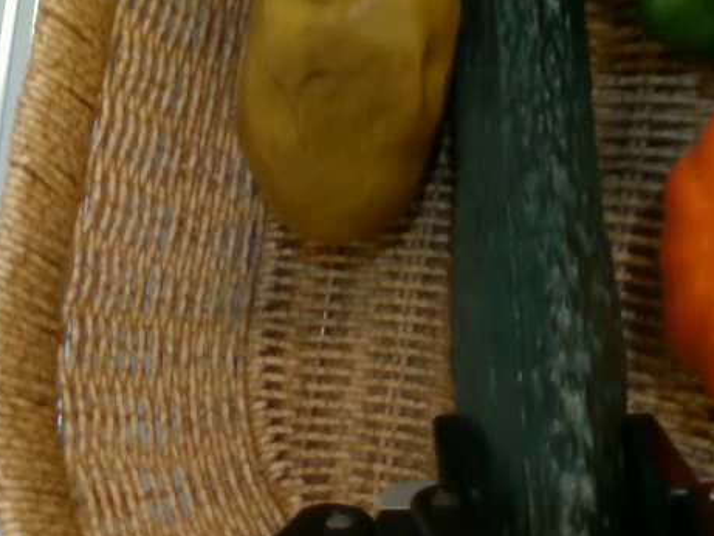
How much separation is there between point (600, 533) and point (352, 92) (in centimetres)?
13.0

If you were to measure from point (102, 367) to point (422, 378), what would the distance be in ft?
0.309

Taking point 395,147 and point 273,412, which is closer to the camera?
point 395,147

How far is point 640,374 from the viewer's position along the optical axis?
0.259 metres

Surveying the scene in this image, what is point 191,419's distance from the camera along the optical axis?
11.46 inches

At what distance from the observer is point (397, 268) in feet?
0.944

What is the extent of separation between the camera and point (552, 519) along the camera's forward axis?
15.6 centimetres

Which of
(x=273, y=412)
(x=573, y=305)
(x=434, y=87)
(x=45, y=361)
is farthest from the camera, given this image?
(x=273, y=412)

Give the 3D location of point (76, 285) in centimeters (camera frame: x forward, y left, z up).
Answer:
(27.2, 8.1, -0.5)

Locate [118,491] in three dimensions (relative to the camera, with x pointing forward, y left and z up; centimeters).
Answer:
(26.8, 6.8, -6.4)

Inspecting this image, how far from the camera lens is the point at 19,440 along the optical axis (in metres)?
0.248

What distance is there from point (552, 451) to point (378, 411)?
12.5 centimetres

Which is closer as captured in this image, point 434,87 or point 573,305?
point 573,305

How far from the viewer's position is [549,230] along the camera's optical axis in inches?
7.05

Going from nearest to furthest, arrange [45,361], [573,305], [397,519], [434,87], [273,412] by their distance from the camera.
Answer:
[397,519] < [573,305] < [434,87] < [45,361] < [273,412]

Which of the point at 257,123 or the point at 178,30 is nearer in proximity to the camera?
the point at 257,123

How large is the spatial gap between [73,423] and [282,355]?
0.066m

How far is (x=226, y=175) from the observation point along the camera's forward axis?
30.6 cm

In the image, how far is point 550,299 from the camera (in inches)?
6.80

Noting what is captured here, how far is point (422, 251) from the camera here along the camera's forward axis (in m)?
0.286

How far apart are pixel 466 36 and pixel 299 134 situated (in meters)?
0.056

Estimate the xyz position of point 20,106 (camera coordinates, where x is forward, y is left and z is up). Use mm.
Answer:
(262, 92, 44)

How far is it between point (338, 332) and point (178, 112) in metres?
0.086
